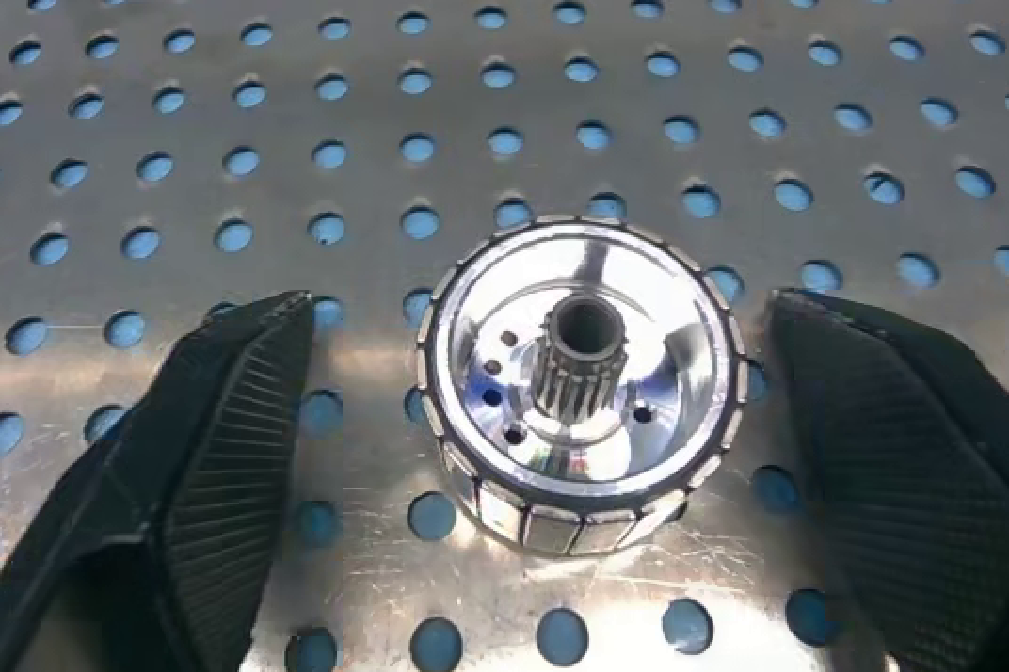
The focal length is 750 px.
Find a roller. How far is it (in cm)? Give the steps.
Position in the image: (580, 384)
Edge pixels: (533, 223), (637, 541)
Span in pixels = √((637 - 533)² + (541 - 223)²) = 335 px
True span ≈ 4.2 cm
Depth = focal length × true span / span in pixels = 750 × 4.2 / 335 = 9.4 cm
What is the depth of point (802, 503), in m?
0.101
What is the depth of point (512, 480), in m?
0.086
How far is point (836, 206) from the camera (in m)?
0.129
